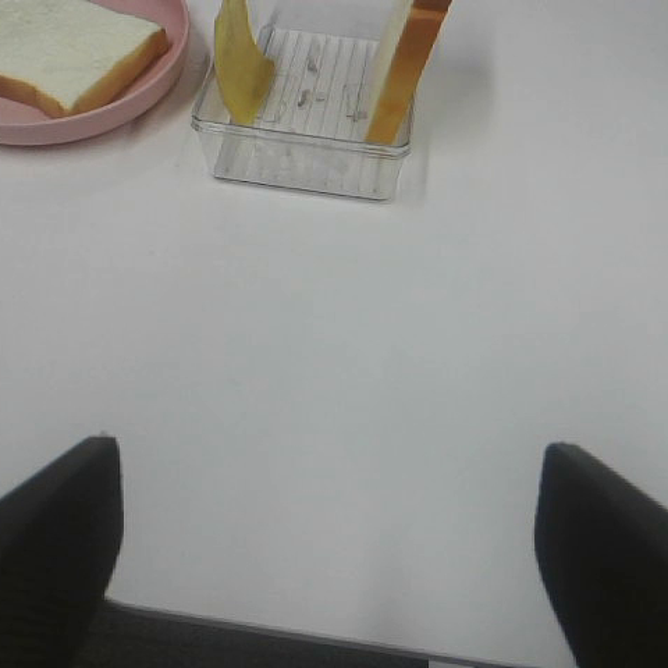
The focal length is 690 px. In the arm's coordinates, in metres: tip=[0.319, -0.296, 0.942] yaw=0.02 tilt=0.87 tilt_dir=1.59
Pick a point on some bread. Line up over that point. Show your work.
Bread: at (61, 56)
Spot straight below the gripper: (324, 615)
Offset right in the picture: about -0.175 m
Offset up in the picture: about 0.344 m
Picture right, in the arm's axes = (cos(yaw), sin(yaw)) = (cos(0.02), sin(0.02)) = (1.000, 0.020)
Picture up, in the arm's axes = (-sin(yaw), cos(yaw)) = (-0.020, 1.000)
Move = offset right * picture right + offset up * picture up = -0.175 * (1.000, 0.020) + 0.344 * (-0.020, 1.000) = (-0.182, 0.340) m
Goal = tip + move = (0.319, -0.296) + (-0.182, 0.340) = (0.137, 0.044) m
Distance to move = sqrt((-0.182)^2 + 0.340^2) = 0.386 m
Lined up already (within 0.02 m)? 0.386 >= 0.02, so no
